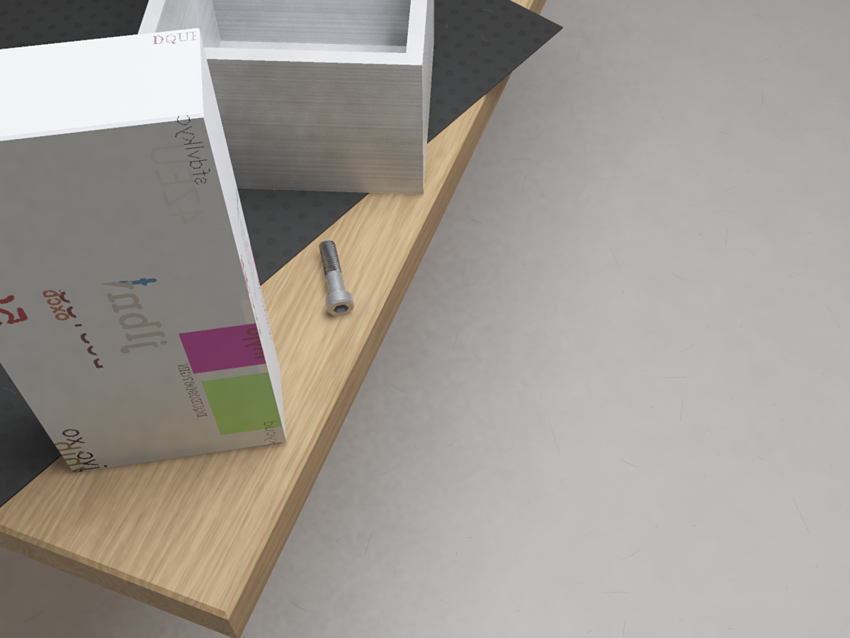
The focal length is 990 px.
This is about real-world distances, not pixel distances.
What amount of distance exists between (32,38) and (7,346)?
30.0 centimetres

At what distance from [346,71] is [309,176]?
2.77 inches

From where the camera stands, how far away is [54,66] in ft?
0.90

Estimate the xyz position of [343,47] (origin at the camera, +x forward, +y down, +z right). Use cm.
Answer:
(55.1, -15.1, -4.6)

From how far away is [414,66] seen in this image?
425 millimetres

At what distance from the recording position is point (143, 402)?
0.37 m

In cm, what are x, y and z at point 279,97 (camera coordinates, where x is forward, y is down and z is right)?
(44.3, -10.0, -6.5)

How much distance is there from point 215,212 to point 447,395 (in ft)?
2.83

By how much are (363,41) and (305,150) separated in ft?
0.37

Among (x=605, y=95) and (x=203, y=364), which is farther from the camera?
(x=605, y=95)

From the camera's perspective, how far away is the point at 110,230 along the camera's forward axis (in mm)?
291

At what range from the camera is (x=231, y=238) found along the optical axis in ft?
0.99

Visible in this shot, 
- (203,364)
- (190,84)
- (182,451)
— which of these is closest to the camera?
(190,84)

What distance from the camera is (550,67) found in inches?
57.69

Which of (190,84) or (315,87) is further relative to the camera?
(315,87)

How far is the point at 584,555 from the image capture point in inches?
40.54

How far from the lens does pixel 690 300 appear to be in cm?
121.8

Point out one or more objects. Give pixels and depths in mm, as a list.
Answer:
- box (129, 256): 302 mm
- bin (316, 93): 440 mm
